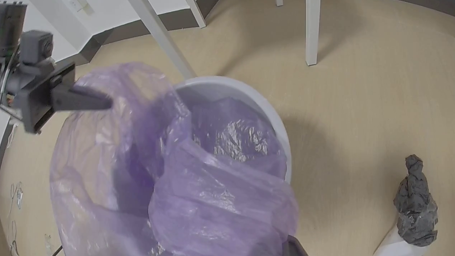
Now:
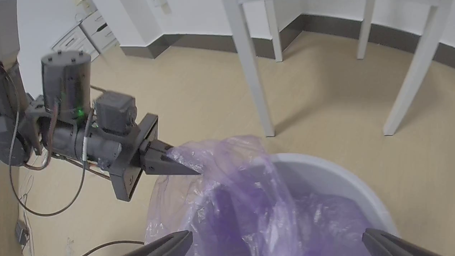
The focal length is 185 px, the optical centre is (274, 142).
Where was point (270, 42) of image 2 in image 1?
[189, 11]
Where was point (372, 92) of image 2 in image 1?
[293, 32]
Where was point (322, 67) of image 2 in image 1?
[243, 21]
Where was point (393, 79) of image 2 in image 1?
hidden
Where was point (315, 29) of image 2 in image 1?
out of view
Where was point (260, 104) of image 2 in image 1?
[179, 64]
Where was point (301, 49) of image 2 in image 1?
[223, 11]
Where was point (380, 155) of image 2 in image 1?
[306, 84]
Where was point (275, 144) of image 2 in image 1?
hidden
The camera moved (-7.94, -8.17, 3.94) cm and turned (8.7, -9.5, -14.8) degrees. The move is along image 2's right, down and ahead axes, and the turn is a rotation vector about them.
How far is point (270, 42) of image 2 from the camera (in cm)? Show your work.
In image 1: (189, 11)
Lens distortion: too large to triangulate
Estimated depth ≈ 66.8 cm
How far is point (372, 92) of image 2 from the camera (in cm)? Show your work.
In image 1: (293, 32)
Lens distortion: too large to triangulate
Estimated depth ≈ 55.3 cm
